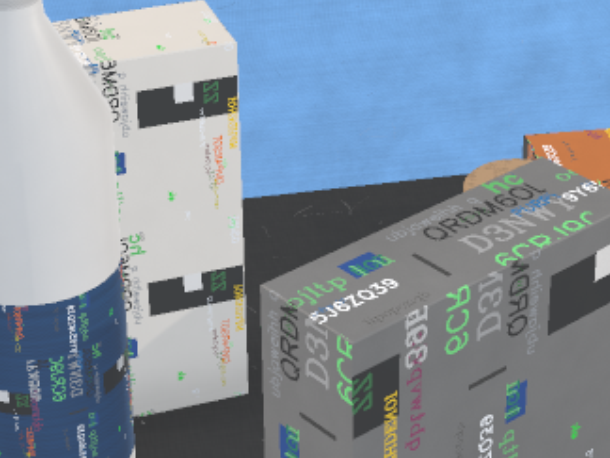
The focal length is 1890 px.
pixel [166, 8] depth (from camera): 102.8cm
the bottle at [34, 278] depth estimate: 89.5cm
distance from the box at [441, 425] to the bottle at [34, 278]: 20.5cm
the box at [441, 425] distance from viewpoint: 84.2cm
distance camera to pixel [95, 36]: 99.7cm
